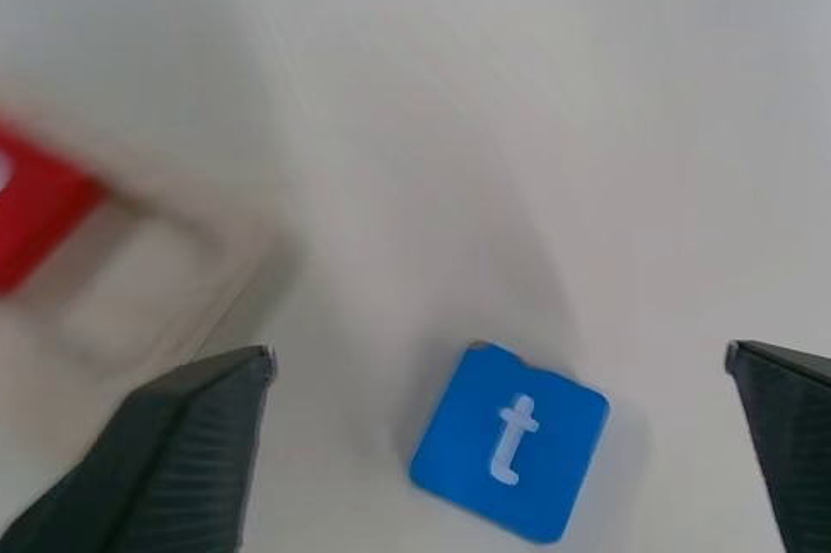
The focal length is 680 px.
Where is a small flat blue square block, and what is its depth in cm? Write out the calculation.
Location: (509, 441)
Edge pixels: (439, 407), (584, 476)
Apparent size = √((584 - 439)² + (476 - 407)²) = 161 px
Real size ≈ 3.2 cm
Depth = focal length × real size / apparent size = 680 × 3.2 / 161 = 13.5 cm
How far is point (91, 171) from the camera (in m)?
0.16
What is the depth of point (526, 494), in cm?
13.0
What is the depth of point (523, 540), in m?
0.14
